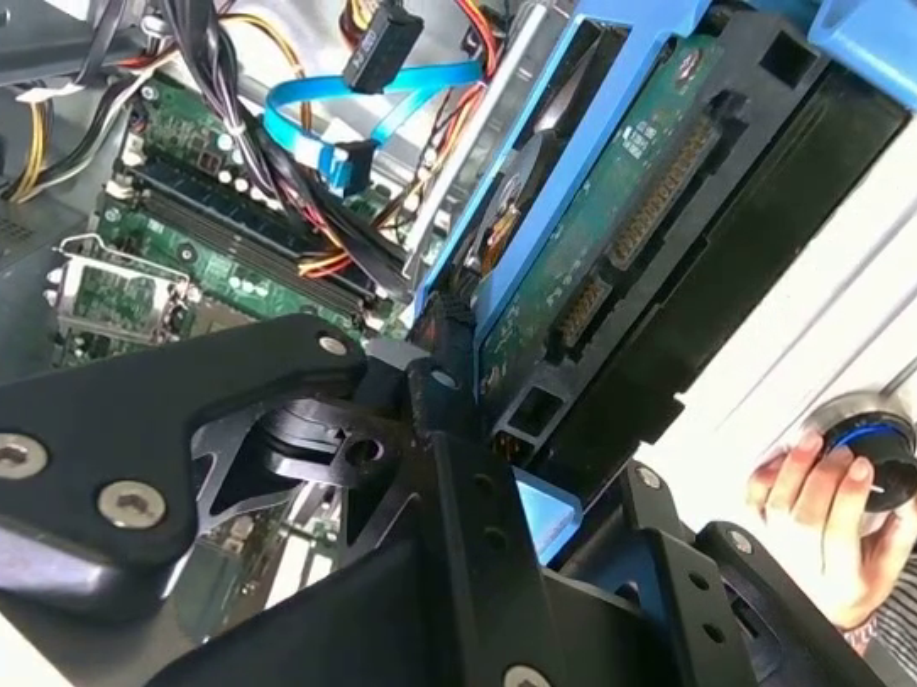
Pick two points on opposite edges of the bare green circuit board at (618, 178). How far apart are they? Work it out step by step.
Actual size ≈ 7.1 cm
Edge pixels: (482, 398), (707, 37)
Size in the image = √((707 - 482)² + (398 - 37)²) = 425 px
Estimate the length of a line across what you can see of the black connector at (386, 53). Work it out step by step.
Actual size ≈ 1.3 cm
Edge pixels: (362, 40), (403, 63)
Size in the image = √((403 - 362)² + (63 - 40)²) = 47 px
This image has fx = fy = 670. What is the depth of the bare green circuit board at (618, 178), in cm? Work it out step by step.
Depth = focal length · actual size / size in the image = 670 · 7.1 / 425 = 11.2 cm
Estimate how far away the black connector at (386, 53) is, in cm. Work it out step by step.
Depth = focal length · actual size / size in the image = 670 · 1.3 / 47 = 18.5 cm
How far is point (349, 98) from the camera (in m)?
0.35
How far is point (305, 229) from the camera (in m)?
0.33
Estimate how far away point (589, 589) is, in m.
0.09
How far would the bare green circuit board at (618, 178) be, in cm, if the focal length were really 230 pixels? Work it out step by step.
Depth = focal length · actual size / size in the image = 230 · 7.1 / 425 = 3.8 cm
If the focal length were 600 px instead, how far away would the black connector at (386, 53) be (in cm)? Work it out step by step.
Depth = focal length · actual size / size in the image = 600 · 1.3 / 47 = 16.6 cm
